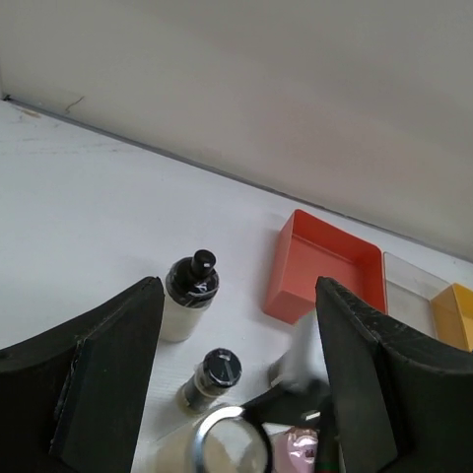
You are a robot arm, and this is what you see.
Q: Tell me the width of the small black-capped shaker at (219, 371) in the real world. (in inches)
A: 1.4 in
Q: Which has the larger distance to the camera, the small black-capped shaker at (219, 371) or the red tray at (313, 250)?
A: the red tray
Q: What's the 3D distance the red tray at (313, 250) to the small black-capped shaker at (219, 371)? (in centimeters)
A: 38.0 cm
